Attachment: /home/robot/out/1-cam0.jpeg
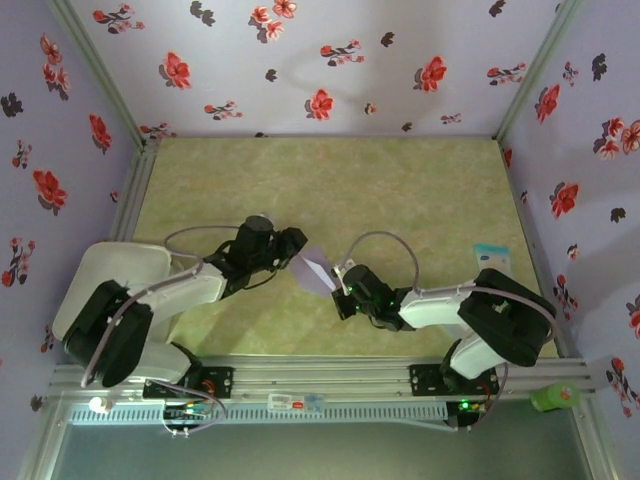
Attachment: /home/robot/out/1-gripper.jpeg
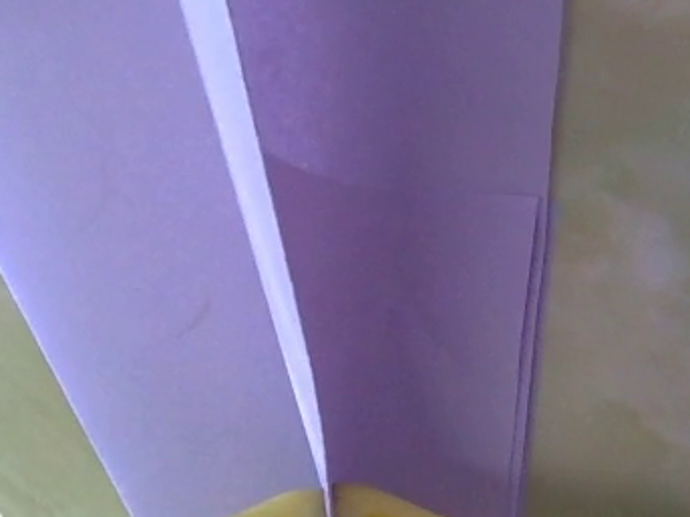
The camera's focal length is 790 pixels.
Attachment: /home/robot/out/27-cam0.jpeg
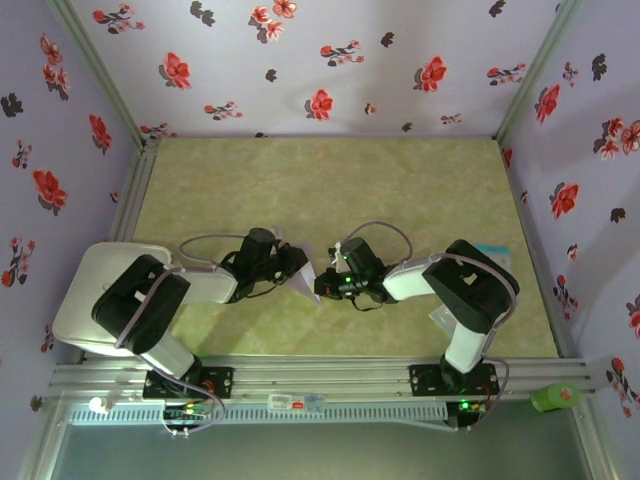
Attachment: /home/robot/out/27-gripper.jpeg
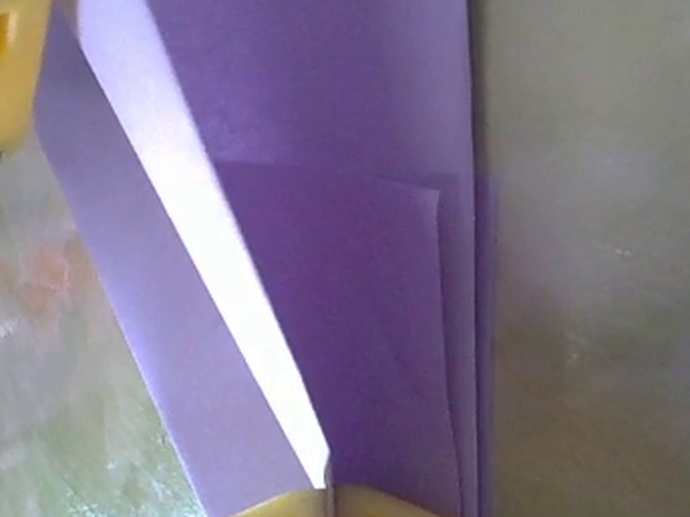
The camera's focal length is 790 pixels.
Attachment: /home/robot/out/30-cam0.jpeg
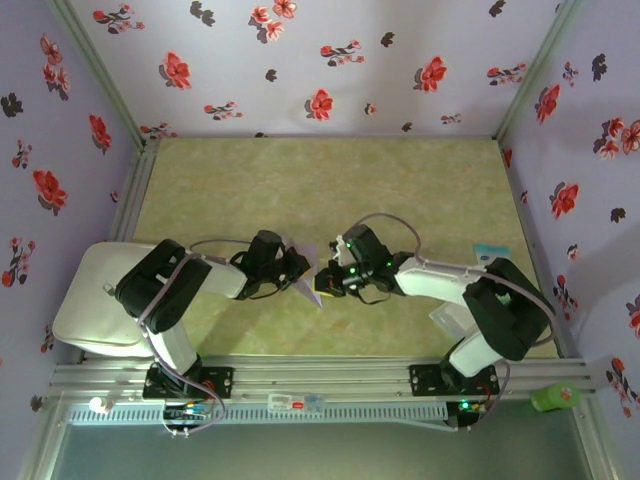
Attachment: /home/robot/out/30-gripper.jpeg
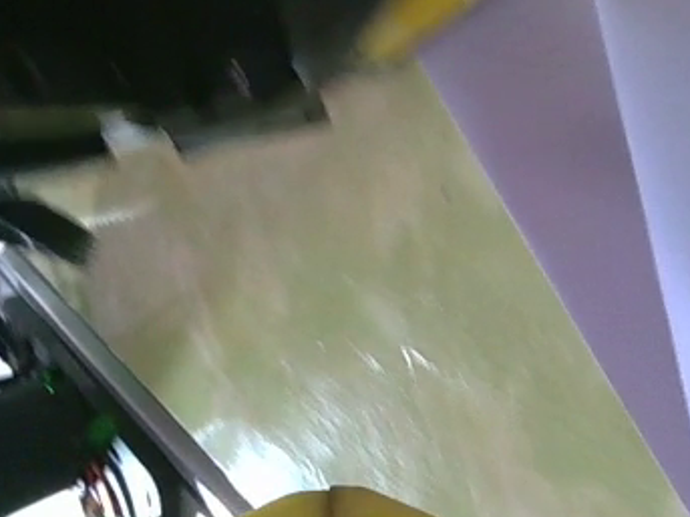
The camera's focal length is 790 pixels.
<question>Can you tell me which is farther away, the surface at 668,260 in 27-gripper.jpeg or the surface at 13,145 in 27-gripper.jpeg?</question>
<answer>The surface at 13,145 in 27-gripper.jpeg.</answer>
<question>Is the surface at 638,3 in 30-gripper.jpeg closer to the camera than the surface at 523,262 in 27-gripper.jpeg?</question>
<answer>No.</answer>
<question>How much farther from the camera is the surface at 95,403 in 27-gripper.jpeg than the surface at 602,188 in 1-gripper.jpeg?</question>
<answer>52mm.</answer>
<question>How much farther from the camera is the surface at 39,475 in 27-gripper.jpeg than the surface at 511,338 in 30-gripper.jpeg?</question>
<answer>27mm.</answer>
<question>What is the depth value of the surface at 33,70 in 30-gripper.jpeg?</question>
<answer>Around 85mm.</answer>
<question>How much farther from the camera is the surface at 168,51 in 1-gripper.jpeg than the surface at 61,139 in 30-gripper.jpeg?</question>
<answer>23mm.</answer>
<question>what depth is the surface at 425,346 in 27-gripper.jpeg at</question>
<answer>Around 83mm.</answer>
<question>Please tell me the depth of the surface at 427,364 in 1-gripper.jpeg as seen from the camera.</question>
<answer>Around 102mm.</answer>
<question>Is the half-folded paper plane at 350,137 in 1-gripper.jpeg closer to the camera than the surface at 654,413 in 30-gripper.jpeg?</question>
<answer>Yes.</answer>
